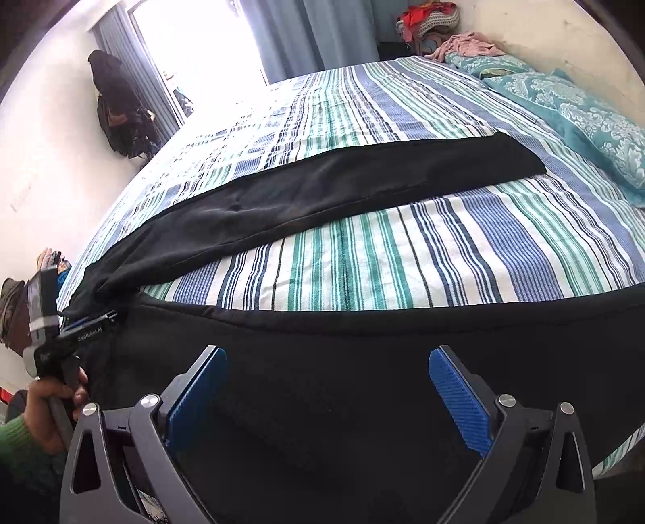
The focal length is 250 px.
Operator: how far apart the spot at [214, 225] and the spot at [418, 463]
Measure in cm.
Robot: Close to 32.8 cm.
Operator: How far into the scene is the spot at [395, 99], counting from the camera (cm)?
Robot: Depth: 53.8 cm.
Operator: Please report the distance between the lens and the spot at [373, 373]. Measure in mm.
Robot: Its depth is about 144 mm.
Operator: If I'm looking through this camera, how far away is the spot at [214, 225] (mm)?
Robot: The depth is 299 mm.
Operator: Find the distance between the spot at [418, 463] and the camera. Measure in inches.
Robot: Maybe 4.0 in.
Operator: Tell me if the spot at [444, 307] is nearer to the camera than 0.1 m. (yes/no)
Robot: No.
